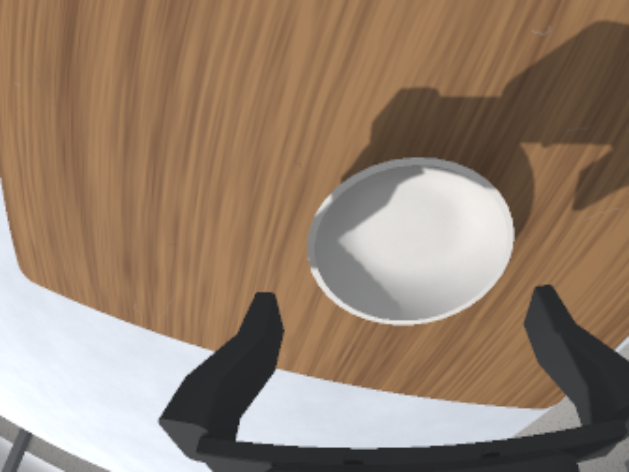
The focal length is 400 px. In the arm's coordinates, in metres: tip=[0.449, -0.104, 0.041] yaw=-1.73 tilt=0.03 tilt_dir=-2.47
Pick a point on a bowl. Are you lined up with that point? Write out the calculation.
Bowl: at (410, 240)
Where the gripper would land: (398, 245)
Gap right in the image ≈ 0.006 m
Gap up in the image ≈ 0.002 m
Image right, in the arm's axes = (cos(yaw), sin(yaw)) = (cos(-1.73), sin(-1.73)) = (-0.159, -0.987)
Image up, in the arm's axes = (-sin(yaw), cos(yaw)) = (0.987, -0.159)
Move = gap right * image right + gap up * image up = 0.006 * (-0.159, -0.987) + 0.002 * (0.987, -0.159) = (0.001, -0.006) m
New position = tip + move = (0.449, -0.104) + (0.001, -0.006) = (0.450, -0.110) m
Distance to move = sqrt(0.001^2 + (-0.006)^2) = 0.006 m
Lined up (within 0.02 m)? 0.006 < 0.02, so yes
